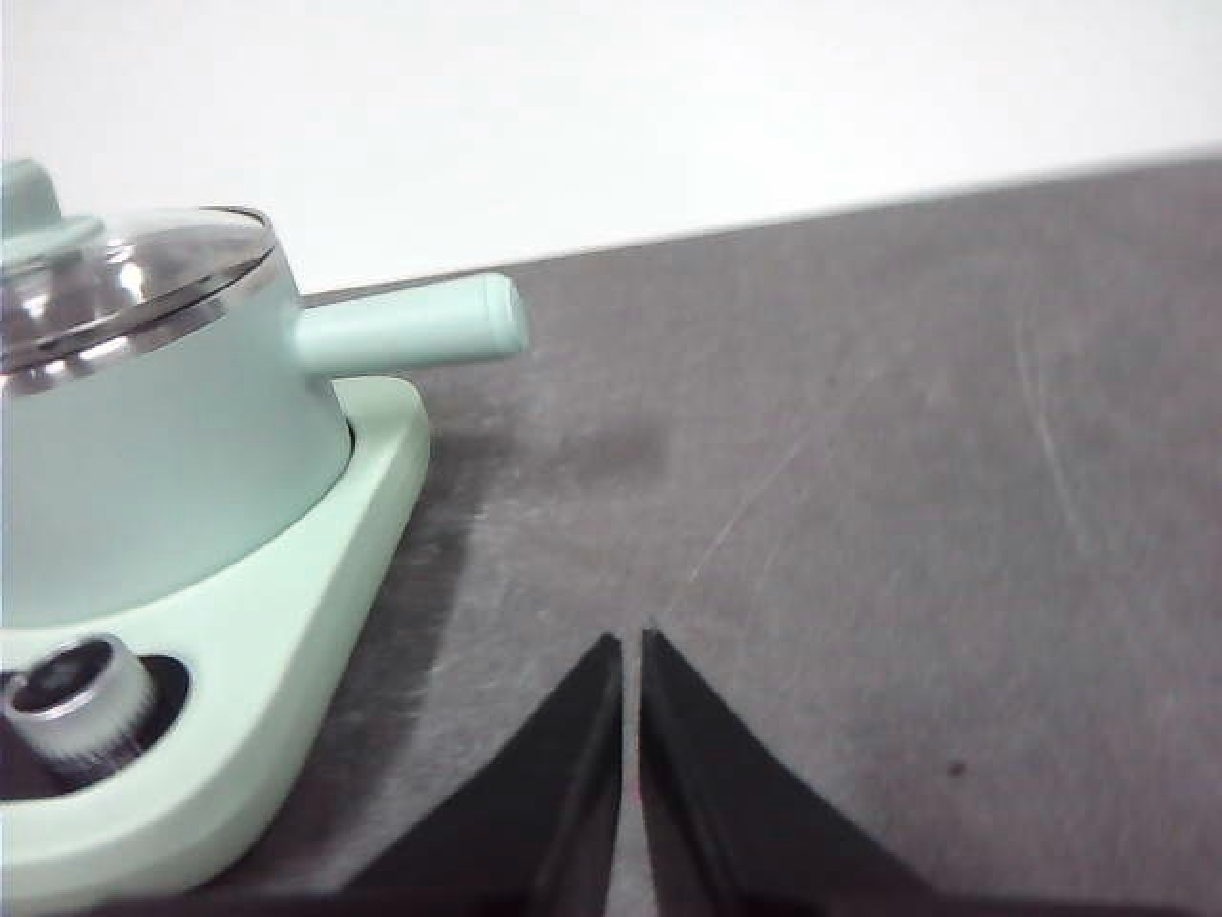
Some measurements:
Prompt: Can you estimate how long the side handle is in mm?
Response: 83

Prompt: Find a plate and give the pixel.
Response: Not in this picture

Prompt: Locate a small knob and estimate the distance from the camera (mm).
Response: (33, 209), 287 millimetres

